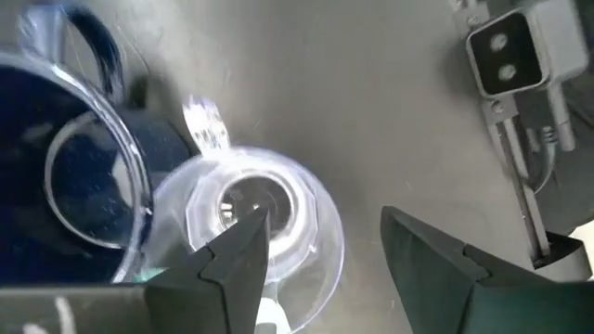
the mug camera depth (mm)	177
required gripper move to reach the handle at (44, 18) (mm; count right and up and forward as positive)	[-111, 72, 34]
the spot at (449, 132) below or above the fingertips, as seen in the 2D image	above
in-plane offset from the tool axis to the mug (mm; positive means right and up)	[-146, 11]
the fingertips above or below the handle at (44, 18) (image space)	below
